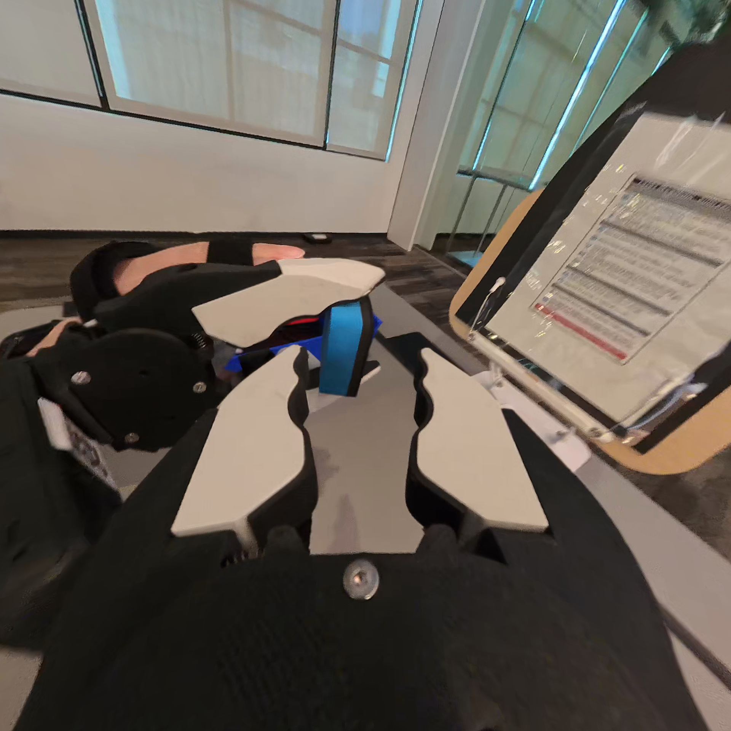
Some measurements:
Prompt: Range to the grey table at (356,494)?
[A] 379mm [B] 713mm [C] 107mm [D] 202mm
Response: A

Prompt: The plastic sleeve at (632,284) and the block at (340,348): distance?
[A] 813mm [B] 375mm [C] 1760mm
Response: B

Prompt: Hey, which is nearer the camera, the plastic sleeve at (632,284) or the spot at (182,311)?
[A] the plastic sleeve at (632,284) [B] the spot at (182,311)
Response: B

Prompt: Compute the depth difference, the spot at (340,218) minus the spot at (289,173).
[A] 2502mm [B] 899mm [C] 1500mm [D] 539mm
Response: D

